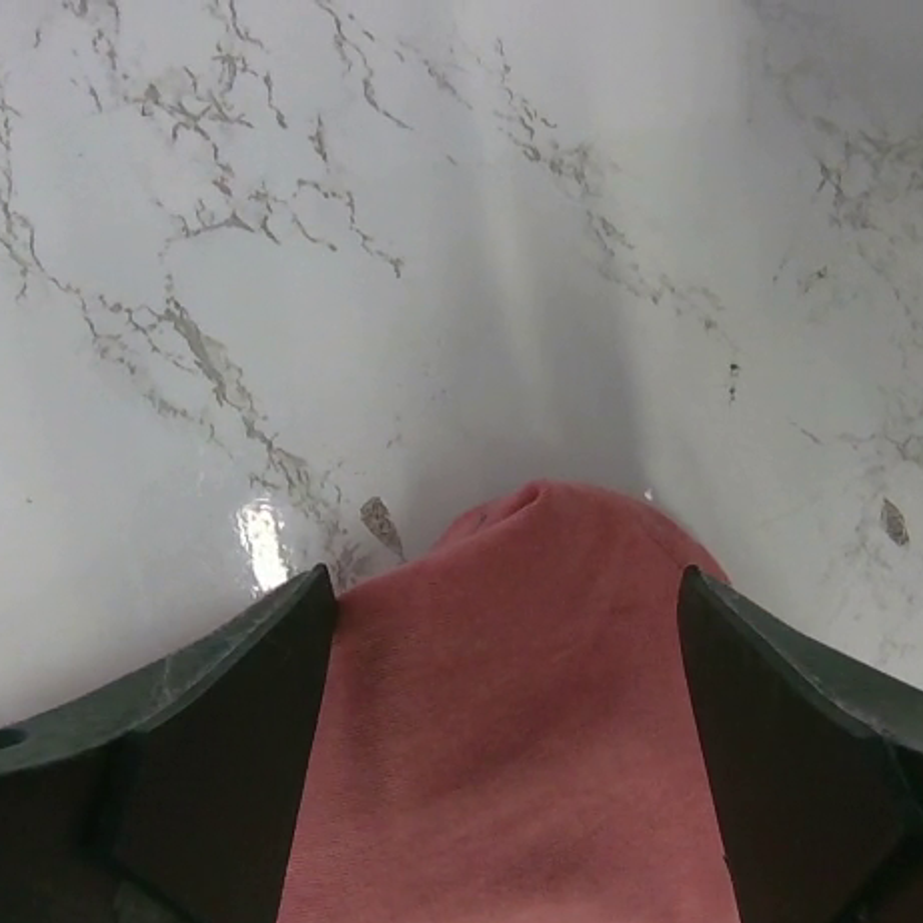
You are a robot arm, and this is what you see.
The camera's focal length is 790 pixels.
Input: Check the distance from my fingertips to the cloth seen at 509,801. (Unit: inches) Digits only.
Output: 2.0
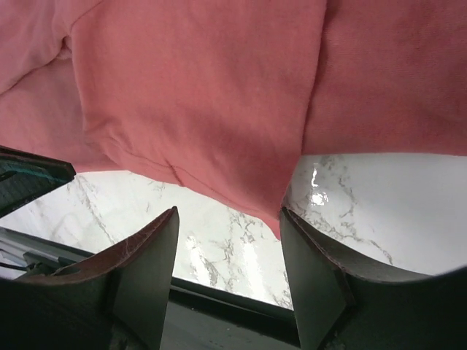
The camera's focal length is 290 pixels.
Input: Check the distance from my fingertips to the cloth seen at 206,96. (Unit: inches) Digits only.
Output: 2.9
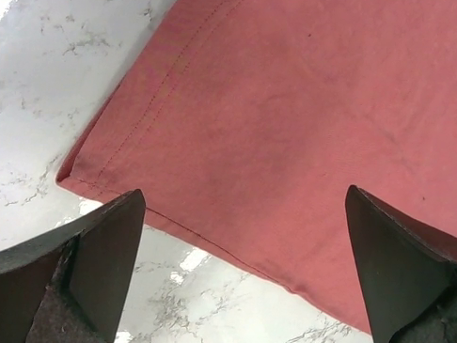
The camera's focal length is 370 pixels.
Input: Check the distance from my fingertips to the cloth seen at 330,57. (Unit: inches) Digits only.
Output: 4.6
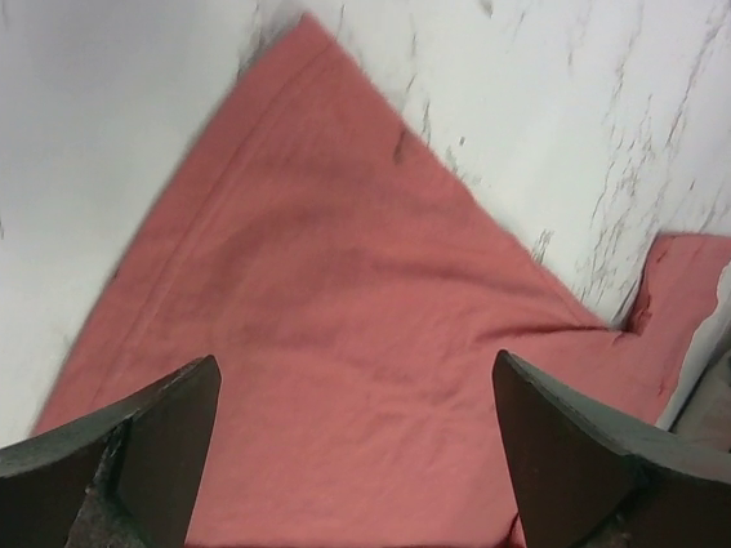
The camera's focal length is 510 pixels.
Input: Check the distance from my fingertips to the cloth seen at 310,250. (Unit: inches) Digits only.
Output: 3.6
